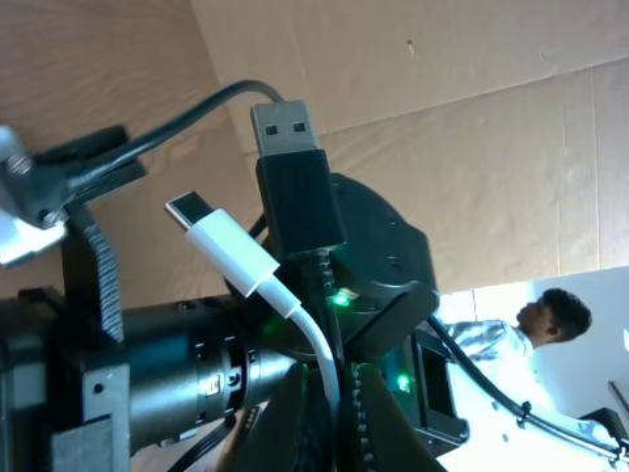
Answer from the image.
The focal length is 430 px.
how far away is pixel (465, 72) from pixel (45, 121)
I need it in millimeters. 650 millimeters
distance from camera to pixel (76, 376)? I need it in millimeters. 124 millimeters
Compare pixel (619, 365) with pixel (45, 121): which one is closer to the camera? Pixel (45, 121)
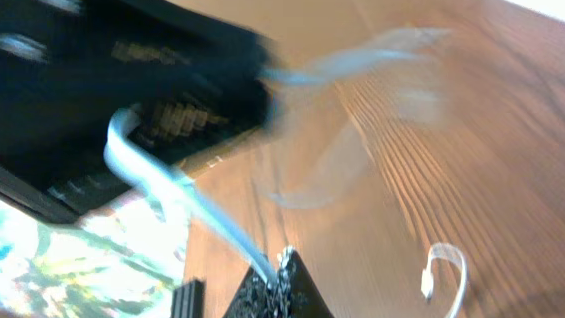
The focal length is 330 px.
how far away is pixel (205, 190) from pixel (490, 312)
I need it in millimeters. 647 millimeters
distance from camera to pixel (177, 40)? I need it in millimeters. 91 millimeters
Compare pixel (122, 41) with pixel (490, 312): which one is closer to the camera? Pixel (122, 41)
